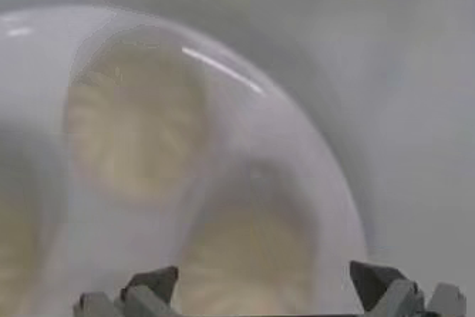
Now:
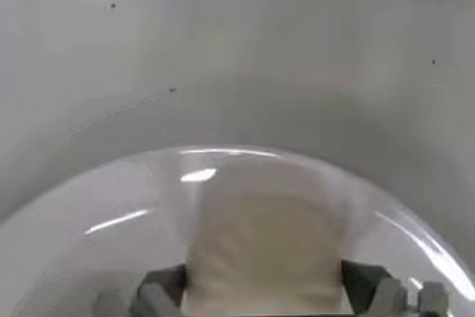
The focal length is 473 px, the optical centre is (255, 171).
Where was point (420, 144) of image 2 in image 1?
[289, 21]
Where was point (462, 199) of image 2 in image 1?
[324, 71]
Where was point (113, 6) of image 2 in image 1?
out of view
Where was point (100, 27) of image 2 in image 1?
out of view
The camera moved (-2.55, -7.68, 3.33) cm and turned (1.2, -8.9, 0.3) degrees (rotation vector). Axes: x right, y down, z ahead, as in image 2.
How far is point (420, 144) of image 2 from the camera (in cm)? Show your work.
Match in image 1: (289, 21)
Lens distortion: small
With the camera's turn undone = (289, 21) rotated by (-1.2, 8.9, -0.3) degrees = (363, 28)
Parallax in y = 28 - 144 = -116 px
Pixels from centre = 28 - 171 = -143 px
Depth = (focal length × move down - pixels from centre × move ahead) / parallax = (473 × (-7.68) - (-143) × 3.33) / (-116) = (-3632.64 - (-476.19)) / (-116) = -3156.45 / (-116) = 27.2 cm
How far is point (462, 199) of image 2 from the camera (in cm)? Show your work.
Match in image 1: (324, 71)
Lens distortion: small
With the camera's turn undone = (324, 71) rotated by (-1.2, 8.9, -0.3) degrees = (400, 77)
Parallax in y = 77 - 199 = -122 px
Pixels from centre = 77 - 171 = -94 px
Depth = (focal length × move down - pixels from centre × move ahead) / parallax = (473 × (-7.68) - (-94) × 3.33) / (-122) = (-3632.64 - (-313.02)) / (-122) = -3319.62 / (-122) = 27.2 cm
